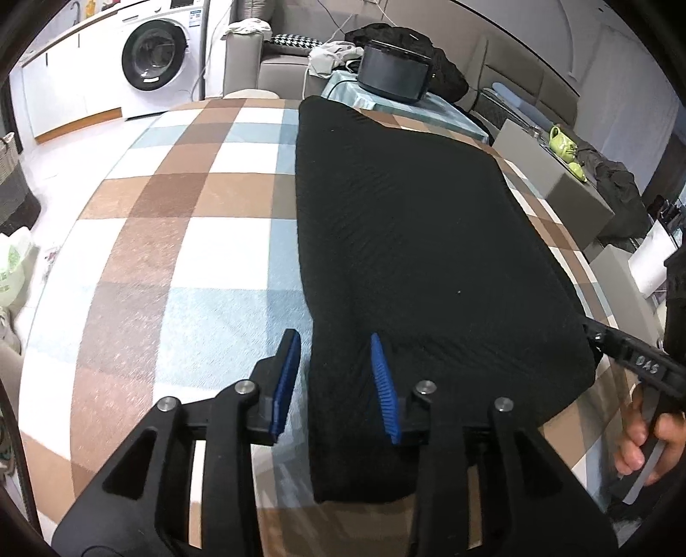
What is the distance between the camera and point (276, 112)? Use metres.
around 0.337 m

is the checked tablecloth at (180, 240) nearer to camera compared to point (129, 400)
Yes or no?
no

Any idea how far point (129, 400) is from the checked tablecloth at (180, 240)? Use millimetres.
around 118 mm

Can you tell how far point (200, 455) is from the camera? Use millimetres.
around 95 mm

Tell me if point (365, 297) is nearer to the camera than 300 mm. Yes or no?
yes

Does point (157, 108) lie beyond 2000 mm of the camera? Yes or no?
no

